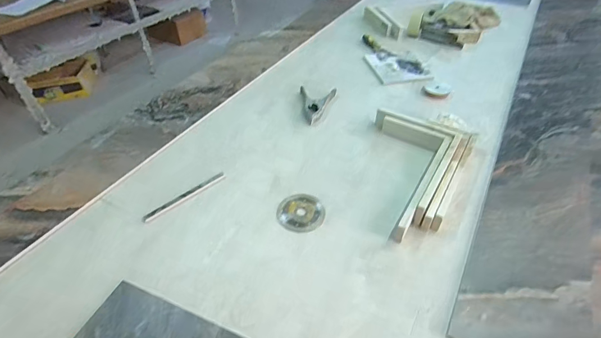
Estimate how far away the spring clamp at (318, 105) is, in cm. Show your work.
Edges: (336, 88), (308, 124)
Physical span: about 12.7 cm
Span in pixels = sqrt((336 - 308)^2 + (124 - 88)^2) = 46 px
Focal length: about 350 px
Distance = focal length * physical span / span in pixels = 350 * 12.7 / 46 = 96.6 cm
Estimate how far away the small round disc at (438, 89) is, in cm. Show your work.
Edges: (422, 87), (451, 92)
Physical span: about 8.8 cm
Span in pixels = sqrt((451 - 422)^2 + (92 - 87)^2) = 29 px
Distance = focal length * physical span / span in pixels = 350 * 8.8 / 29 = 106.2 cm
